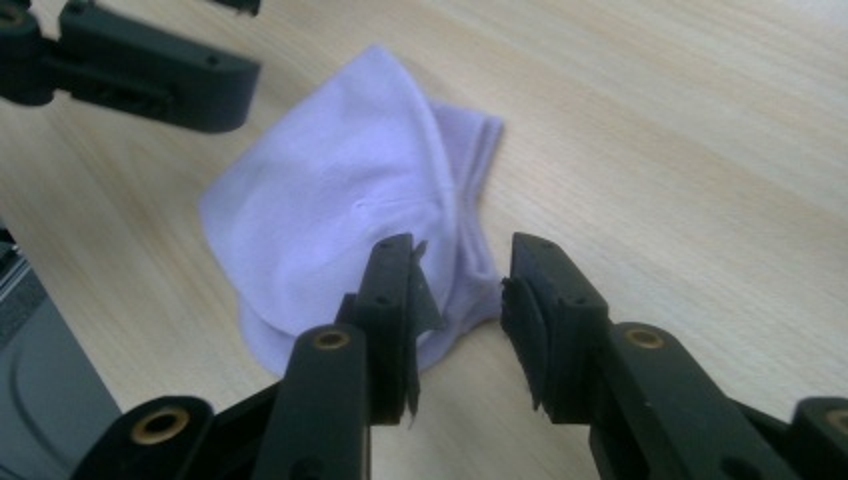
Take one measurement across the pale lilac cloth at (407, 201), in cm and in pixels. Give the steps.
True size: about 11.2 cm
Opposite edges: (244, 334), (501, 126)
Size in the image = sqrt((501 - 244)^2 + (334 - 126)^2) = 331 px
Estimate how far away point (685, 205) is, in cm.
12.5
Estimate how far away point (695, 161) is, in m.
0.13
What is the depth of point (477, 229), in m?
0.14
